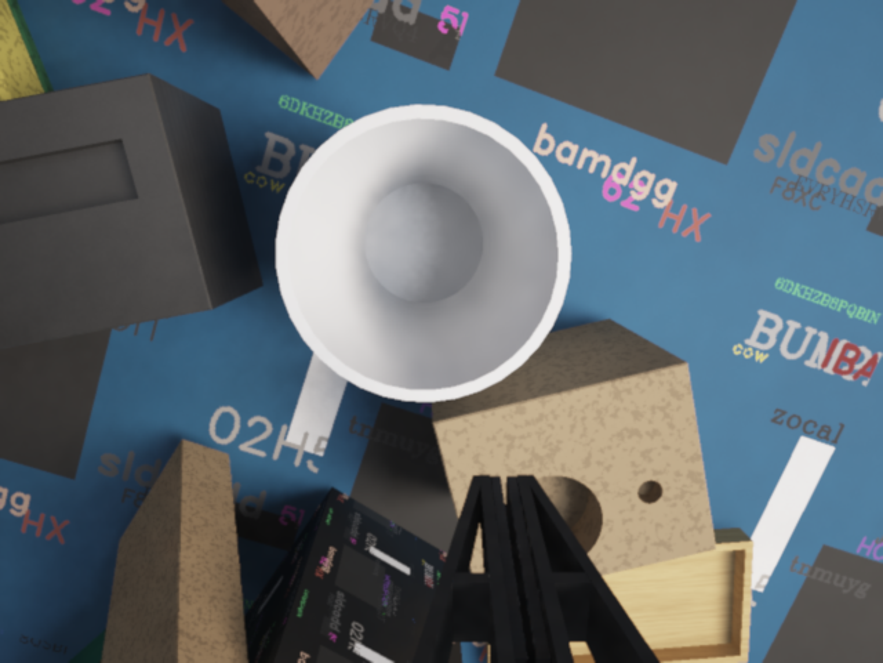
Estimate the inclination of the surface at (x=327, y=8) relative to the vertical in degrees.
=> 0
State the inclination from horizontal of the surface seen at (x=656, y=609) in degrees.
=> 0
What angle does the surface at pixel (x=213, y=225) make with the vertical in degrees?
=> 0
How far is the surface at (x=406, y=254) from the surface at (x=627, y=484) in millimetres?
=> 115
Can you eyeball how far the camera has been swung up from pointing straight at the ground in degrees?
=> 12
